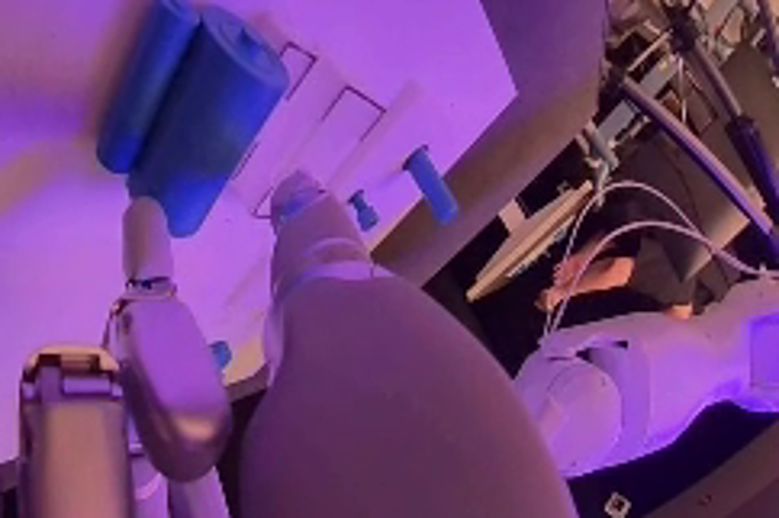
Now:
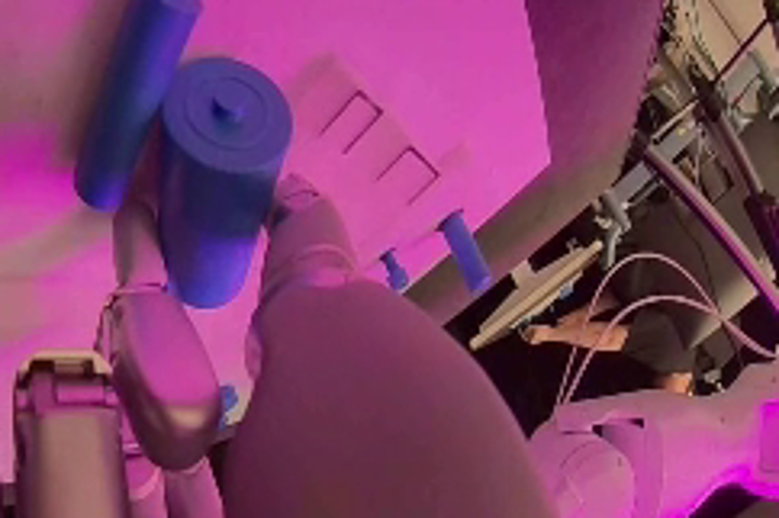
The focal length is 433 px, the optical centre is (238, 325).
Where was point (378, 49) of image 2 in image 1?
[316, 6]
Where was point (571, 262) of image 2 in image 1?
[562, 204]
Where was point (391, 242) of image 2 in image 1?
[356, 184]
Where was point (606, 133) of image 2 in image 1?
[574, 67]
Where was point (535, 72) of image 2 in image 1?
[482, 11]
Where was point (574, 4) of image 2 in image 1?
out of view
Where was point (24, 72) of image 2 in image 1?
[8, 63]
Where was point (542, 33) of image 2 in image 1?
out of view
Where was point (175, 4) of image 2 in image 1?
moved
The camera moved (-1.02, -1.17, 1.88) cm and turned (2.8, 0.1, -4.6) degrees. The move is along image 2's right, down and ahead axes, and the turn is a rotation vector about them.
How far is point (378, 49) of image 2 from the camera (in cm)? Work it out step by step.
Match in image 1: (316, 6)
Lens distortion: too large to triangulate
Estimated depth ≈ 12.6 cm
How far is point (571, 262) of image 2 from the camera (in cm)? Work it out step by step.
Match in image 1: (562, 204)
Lens distortion: too large to triangulate
Estimated depth ≈ 131.1 cm
